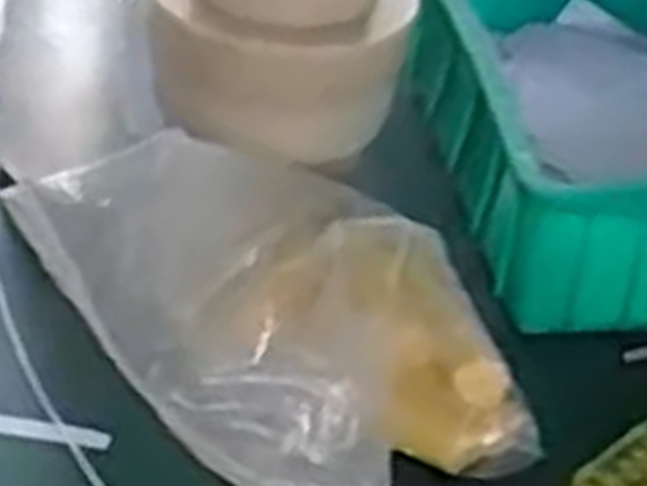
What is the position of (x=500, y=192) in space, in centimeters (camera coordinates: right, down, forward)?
(6.9, -2.0, 62.9)

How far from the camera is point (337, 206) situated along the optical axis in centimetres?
59.4

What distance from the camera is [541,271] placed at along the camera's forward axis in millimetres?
640

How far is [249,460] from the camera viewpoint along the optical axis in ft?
1.693

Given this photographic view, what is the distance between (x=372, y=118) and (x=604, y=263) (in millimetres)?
108

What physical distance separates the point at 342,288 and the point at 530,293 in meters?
0.099

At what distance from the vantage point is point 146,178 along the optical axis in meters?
0.544

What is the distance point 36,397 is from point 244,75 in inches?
5.98

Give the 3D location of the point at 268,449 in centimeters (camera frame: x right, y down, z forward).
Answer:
(-1.8, 6.8, 52.0)

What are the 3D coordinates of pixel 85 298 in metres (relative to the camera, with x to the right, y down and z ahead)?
(-0.080, 0.019, 0.521)

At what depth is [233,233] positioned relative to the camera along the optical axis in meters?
0.554

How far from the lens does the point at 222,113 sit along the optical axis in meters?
0.637

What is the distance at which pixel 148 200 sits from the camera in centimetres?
54.0

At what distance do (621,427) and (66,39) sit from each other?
0.268 meters

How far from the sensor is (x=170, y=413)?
52.4 centimetres

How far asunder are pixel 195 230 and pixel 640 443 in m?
0.174

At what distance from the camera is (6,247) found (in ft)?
2.151
